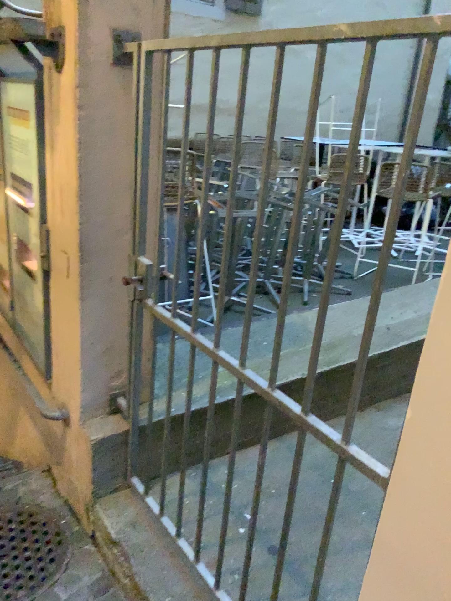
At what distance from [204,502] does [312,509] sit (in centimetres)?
48

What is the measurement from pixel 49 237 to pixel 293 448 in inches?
54.5

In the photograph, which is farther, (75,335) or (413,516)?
(75,335)

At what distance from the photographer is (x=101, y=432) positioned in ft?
6.85

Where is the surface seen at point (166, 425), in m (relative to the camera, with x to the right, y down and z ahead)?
(-0.26, 0.58, 2.21)

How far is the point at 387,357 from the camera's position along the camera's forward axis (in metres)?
3.20

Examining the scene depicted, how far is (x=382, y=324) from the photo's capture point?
10.4 ft

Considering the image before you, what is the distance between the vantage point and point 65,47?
163 cm

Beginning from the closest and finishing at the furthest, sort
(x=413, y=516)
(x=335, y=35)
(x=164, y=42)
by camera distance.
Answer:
(x=413, y=516) → (x=335, y=35) → (x=164, y=42)

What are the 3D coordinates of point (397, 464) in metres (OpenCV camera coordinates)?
(0.27, 0.27, 0.78)

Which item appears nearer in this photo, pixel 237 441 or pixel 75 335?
pixel 75 335

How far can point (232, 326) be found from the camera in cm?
309

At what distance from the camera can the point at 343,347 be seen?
116 inches

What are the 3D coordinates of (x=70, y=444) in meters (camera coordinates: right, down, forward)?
(-0.67, 0.65, 2.15)

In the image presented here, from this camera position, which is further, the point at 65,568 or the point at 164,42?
the point at 65,568

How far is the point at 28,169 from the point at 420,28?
2099 millimetres

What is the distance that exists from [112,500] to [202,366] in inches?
27.6

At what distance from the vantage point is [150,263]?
5.95ft

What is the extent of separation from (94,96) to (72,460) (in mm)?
1498

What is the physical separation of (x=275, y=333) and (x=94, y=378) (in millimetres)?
1077

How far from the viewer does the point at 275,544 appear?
76.1 inches

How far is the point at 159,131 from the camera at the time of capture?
1.71 metres

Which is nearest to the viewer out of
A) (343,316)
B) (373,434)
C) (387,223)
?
(387,223)
